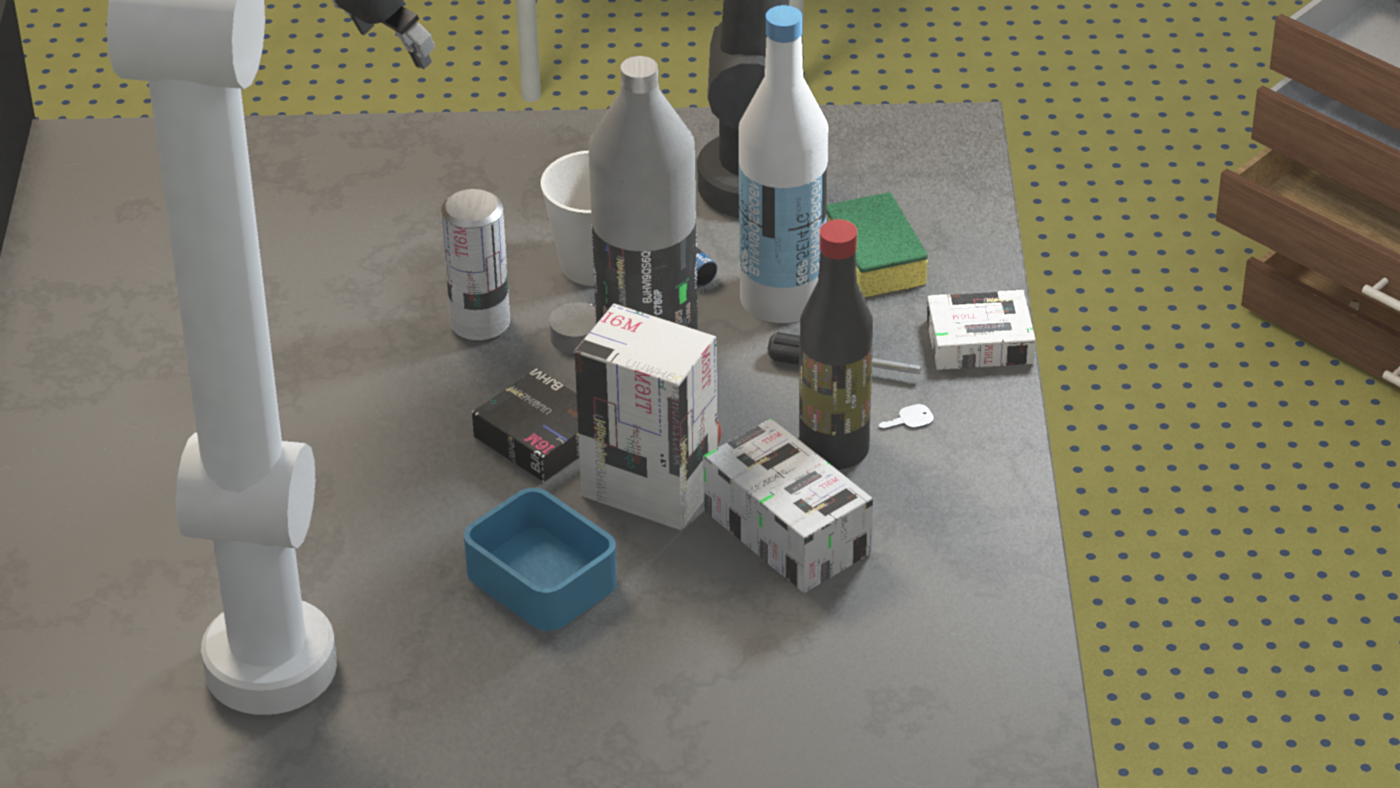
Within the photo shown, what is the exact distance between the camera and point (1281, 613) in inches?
154.86

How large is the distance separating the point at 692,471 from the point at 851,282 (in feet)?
0.666

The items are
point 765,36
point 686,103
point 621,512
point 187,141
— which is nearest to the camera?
point 187,141

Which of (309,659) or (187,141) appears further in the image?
(309,659)

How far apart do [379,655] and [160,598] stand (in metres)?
0.194

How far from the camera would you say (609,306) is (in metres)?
2.784

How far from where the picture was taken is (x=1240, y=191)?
4.116 m

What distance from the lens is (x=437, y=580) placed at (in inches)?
104.63

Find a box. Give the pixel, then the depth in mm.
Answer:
[531,425], 2755 mm

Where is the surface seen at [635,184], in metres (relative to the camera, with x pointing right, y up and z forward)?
(-0.053, 0.171, 2.684)

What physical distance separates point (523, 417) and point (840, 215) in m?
0.383

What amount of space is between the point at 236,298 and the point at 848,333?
0.569m

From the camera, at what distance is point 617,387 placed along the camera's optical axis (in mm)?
2629

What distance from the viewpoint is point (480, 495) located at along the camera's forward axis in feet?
8.969

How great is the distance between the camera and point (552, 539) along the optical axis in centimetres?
268.8

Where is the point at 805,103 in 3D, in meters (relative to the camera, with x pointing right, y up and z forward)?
(0.089, 0.246, 2.772)

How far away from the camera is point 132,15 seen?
215.9cm

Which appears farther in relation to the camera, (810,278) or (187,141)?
(810,278)
